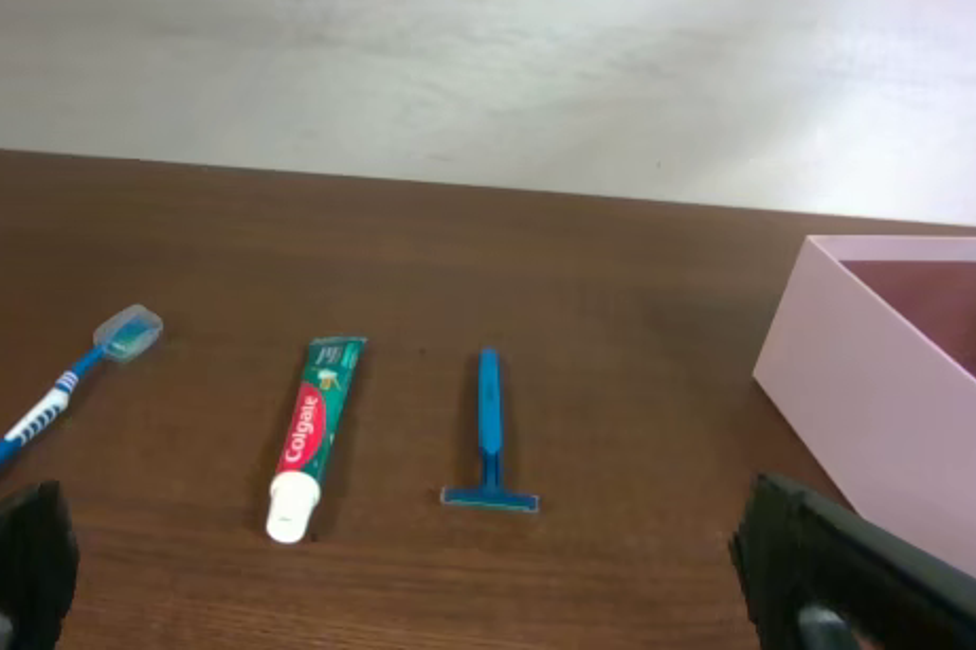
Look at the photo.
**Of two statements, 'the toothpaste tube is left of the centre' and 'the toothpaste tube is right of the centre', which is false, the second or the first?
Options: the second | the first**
the second

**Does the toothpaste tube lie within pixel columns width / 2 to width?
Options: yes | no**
no

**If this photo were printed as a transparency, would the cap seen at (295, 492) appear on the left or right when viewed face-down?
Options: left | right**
right

